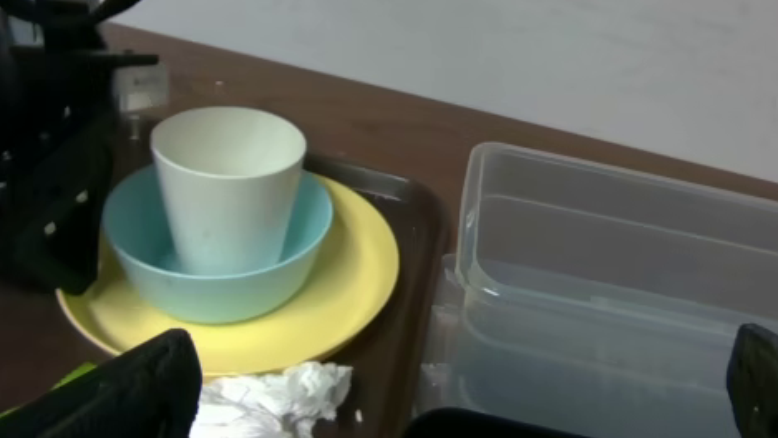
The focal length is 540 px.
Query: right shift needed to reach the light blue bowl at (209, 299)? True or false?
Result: false
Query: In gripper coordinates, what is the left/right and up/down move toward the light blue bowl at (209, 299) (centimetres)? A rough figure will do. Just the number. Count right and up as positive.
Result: -12, -10
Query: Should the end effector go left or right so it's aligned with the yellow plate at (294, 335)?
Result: left
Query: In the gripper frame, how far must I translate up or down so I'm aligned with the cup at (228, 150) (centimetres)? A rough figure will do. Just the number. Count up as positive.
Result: -4
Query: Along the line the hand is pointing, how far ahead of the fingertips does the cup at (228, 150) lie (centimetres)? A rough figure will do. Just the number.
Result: 21
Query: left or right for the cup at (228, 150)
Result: left
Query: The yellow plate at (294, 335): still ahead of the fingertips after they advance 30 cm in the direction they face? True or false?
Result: false
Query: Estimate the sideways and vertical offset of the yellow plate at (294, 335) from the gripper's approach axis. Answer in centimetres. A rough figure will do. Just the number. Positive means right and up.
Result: -9, -12
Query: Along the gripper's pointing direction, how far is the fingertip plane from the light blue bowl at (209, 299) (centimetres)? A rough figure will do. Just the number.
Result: 15
